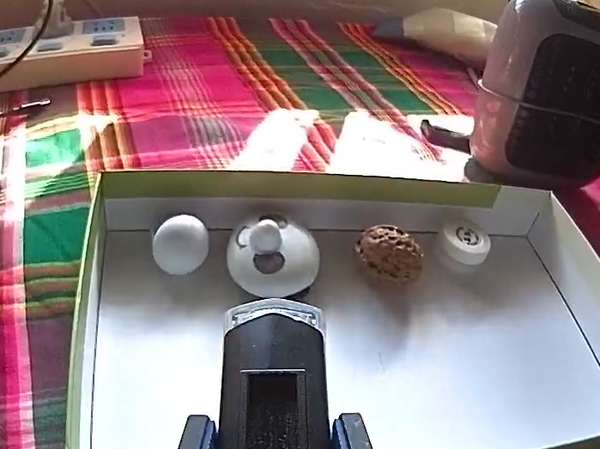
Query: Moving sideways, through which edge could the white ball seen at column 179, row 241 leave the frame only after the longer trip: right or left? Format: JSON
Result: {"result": "right"}
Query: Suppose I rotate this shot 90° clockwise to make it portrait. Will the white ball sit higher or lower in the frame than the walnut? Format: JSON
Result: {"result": "higher"}
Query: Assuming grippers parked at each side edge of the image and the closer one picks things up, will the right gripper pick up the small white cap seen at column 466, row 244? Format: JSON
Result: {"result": "yes"}
